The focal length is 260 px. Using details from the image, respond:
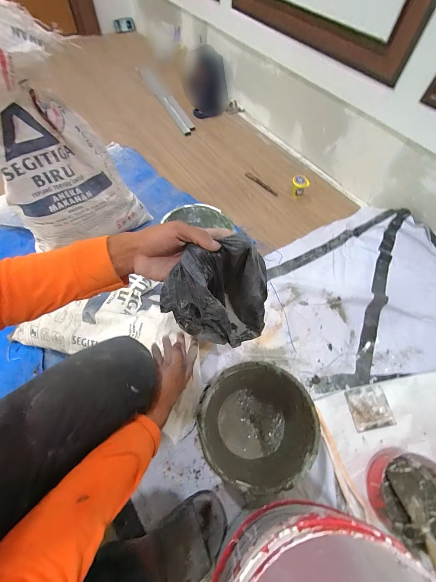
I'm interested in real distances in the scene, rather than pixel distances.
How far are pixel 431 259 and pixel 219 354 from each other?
92.9 centimetres

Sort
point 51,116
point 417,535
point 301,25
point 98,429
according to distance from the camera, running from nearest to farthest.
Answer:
point 98,429
point 417,535
point 51,116
point 301,25

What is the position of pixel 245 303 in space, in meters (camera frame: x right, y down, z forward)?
(0.052, 0.024, 0.496)

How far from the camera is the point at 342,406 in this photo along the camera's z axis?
2.372ft

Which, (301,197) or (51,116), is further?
(301,197)

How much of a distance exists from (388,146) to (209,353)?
1134mm

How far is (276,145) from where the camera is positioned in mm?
1455

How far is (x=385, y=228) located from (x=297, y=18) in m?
1.007

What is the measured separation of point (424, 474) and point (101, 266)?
2.927ft

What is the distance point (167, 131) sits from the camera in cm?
157.1

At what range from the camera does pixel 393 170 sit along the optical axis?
3.426 feet

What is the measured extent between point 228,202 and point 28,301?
1005mm

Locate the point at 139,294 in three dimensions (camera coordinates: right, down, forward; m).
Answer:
(-0.219, 0.009, 0.714)

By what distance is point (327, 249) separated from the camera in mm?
1051

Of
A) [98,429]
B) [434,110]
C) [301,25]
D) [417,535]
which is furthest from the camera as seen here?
[301,25]

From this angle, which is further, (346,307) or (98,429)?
(346,307)

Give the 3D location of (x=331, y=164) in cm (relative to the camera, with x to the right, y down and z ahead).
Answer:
(57.7, -64.1, 130.6)

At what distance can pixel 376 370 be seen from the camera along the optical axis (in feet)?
2.623

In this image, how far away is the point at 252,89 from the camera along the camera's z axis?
5.022 feet

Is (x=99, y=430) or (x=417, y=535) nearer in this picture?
(x=99, y=430)

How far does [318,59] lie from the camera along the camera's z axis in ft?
3.878

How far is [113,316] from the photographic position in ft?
2.211

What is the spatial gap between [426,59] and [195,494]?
4.748ft
